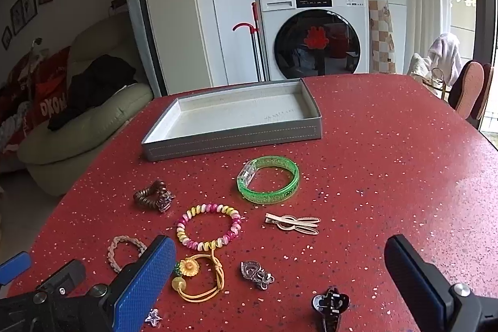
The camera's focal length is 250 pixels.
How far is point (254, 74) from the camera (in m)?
1.43
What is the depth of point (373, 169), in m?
0.30
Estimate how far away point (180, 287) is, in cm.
18.9
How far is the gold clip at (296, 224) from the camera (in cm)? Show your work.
True size: about 5.4 cm
Opposite edges: (265, 222), (317, 226)
Size in pixels = sqrt((317 - 265)^2 + (226 - 222)^2) = 52 px
Distance from the camera = focal length * true size / size in pixels = 250 * 5.4 / 52 = 26.0 cm
